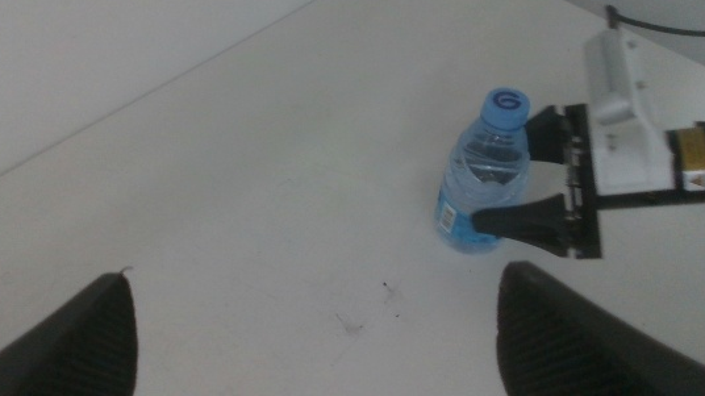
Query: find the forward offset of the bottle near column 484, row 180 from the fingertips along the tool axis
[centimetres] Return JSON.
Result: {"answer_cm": 31}
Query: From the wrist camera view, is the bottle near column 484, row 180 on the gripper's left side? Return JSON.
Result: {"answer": false}
